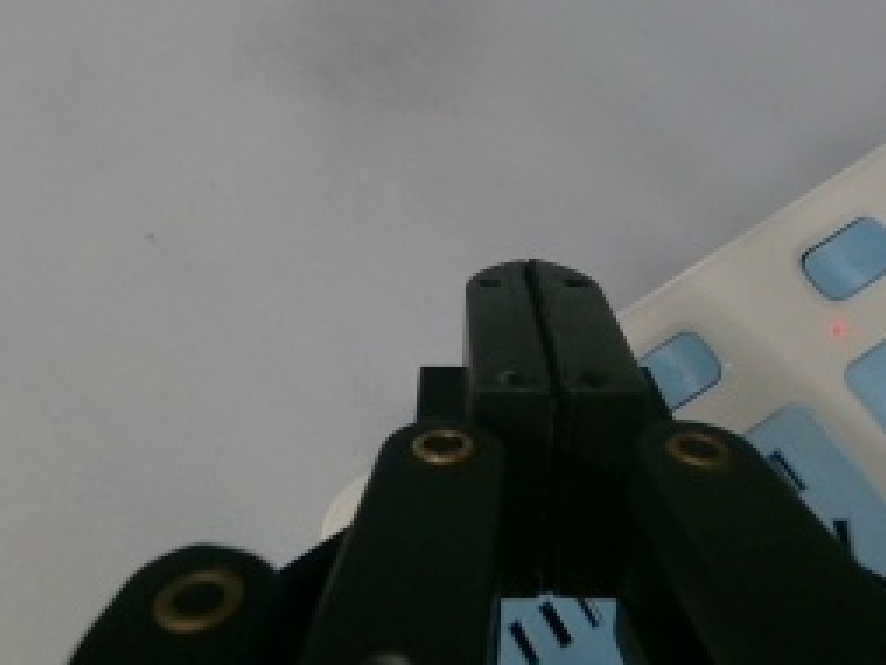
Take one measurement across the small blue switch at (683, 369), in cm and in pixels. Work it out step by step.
True size ≈ 1.1 cm
Edge pixels: (667, 344), (700, 393)
Size in the image = √((700 − 667)² + (393 − 344)²) = 59 px
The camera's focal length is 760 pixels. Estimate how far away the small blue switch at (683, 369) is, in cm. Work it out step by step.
Depth = focal length × true size ÷ size in the image = 760 × 1.1 ÷ 59 = 14.2 cm
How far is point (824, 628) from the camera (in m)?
0.051
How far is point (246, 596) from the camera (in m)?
0.057
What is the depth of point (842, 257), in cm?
14.5
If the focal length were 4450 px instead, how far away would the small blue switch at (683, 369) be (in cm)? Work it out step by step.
Depth = focal length × true size ÷ size in the image = 4450 × 1.1 ÷ 59 = 83.0 cm
